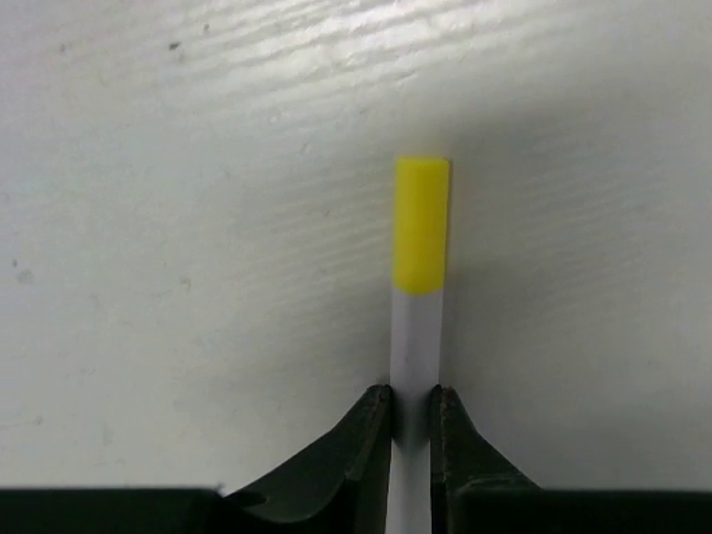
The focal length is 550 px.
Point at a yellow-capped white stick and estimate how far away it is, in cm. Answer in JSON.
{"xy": [422, 176], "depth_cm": 12.2}
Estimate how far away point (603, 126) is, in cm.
12.3
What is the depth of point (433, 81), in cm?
12.0
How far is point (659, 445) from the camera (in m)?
0.158
